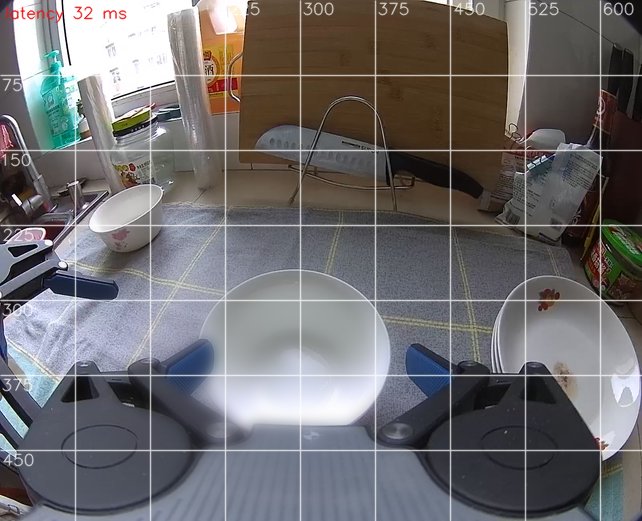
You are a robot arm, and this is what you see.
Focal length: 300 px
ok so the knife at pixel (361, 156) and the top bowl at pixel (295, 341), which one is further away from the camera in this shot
The knife
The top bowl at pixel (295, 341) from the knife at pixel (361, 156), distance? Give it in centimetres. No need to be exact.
About 26 cm
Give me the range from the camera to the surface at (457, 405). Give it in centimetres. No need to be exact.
About 6 cm
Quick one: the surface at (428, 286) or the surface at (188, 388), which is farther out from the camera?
The surface at (428, 286)
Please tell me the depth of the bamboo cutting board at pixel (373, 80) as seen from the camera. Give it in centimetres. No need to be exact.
About 31 cm
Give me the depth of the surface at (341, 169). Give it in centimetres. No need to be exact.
About 37 cm
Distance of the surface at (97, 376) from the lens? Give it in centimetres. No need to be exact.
About 7 cm
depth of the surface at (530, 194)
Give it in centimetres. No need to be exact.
About 31 cm
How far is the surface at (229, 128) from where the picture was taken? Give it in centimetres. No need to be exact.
About 45 cm
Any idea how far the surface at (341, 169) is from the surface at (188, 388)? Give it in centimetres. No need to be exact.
About 33 cm
